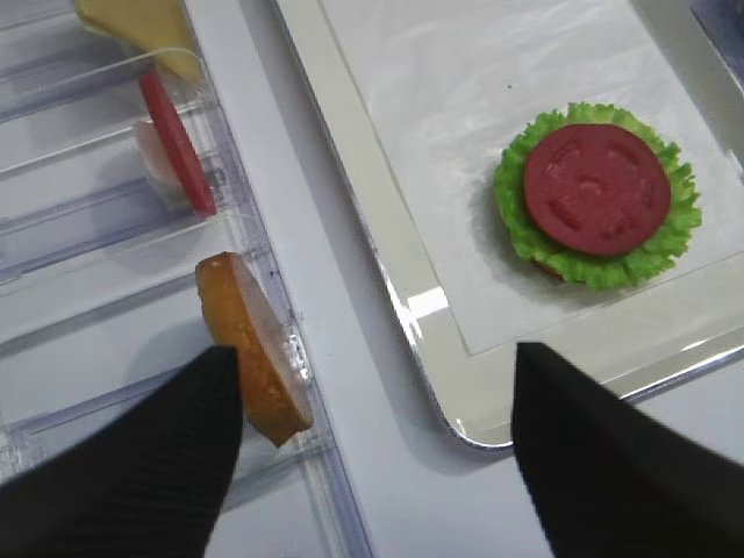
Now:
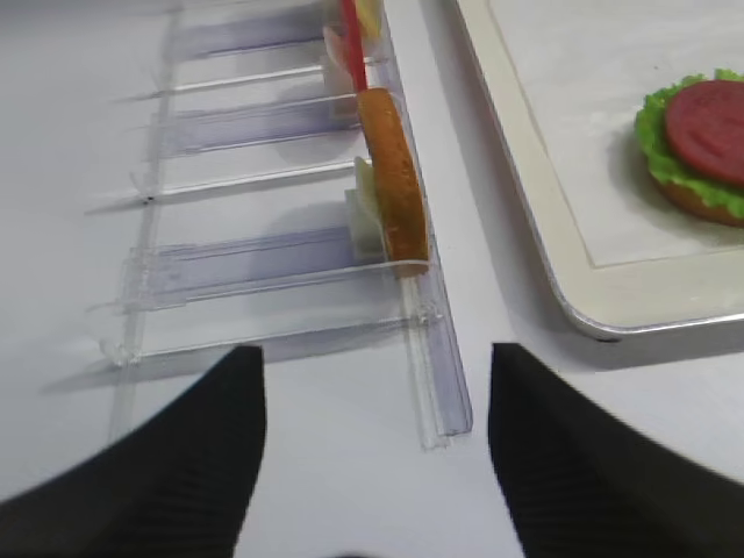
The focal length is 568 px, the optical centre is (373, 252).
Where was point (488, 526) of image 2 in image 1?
out of view
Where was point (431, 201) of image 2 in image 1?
[302, 299]
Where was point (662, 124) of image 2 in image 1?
[521, 189]
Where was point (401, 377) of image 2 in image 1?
[306, 519]
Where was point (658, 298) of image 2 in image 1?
hidden
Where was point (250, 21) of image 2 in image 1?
[32, 59]
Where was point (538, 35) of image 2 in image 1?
[383, 50]
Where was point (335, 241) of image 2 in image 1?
hidden
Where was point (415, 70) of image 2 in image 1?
[253, 116]
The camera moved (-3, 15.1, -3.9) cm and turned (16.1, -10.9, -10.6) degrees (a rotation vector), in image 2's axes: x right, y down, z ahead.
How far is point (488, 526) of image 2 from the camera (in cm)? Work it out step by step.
In image 1: out of view, so can't triangulate
Depth by eye ≈ 25.4 cm
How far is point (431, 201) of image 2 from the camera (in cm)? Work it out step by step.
In image 1: (302, 299)
Lens distortion: small
With the camera's turn undone = (302, 299) rotated by (-16.1, 10.9, 10.6) degrees = (386, 462)
Disparity in y = 462 - 201 = 261 px
Pixels from centre = 462 - 252 = 210 px
Depth = (focal length × move down - pixels from centre × move ahead) / disparity = (568 × 15.1 - 210 × (-3.9)) / 261 = (8576.8 - (-819)) / 261 = 9395.8 / 261 = 36.0 cm
